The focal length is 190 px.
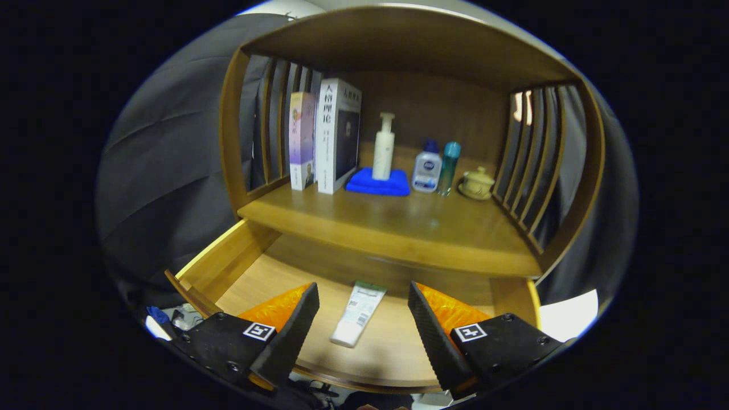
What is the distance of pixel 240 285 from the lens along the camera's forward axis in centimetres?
25.6

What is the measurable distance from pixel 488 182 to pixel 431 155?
15.3 centimetres

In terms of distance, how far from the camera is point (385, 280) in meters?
0.310

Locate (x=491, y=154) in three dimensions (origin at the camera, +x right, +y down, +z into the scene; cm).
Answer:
(32.9, -17.9, 39.5)

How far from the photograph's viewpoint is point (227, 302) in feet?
0.705

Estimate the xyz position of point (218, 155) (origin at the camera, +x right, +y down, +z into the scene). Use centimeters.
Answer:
(-65.5, -28.7, 58.5)

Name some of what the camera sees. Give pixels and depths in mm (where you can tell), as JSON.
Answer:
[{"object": "small lidded cup", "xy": [477, 183], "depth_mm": 372}, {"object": "folded blue cloth", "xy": [379, 186], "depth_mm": 383}, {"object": "white pump bottle", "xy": [384, 147], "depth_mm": 399}, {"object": "clear bottle", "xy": [427, 171]}, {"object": "slim teal bottle", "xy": [449, 165], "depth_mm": 375}, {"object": "wooden drawer", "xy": [228, 262], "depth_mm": 248}]

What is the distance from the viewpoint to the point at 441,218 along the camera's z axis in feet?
1.020

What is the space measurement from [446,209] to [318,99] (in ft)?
1.234

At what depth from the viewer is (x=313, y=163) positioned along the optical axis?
395 mm

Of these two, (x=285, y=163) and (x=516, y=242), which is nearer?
(x=516, y=242)

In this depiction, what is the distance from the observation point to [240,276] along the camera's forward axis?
0.897 feet

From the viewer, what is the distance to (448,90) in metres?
0.346

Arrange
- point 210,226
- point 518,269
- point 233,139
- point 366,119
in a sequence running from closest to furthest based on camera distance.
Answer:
point 518,269 < point 233,139 < point 366,119 < point 210,226

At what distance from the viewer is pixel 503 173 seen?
380 millimetres

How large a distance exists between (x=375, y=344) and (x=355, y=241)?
0.177 m

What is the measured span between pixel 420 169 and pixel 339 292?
0.328 metres

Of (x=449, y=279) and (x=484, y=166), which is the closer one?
(x=449, y=279)
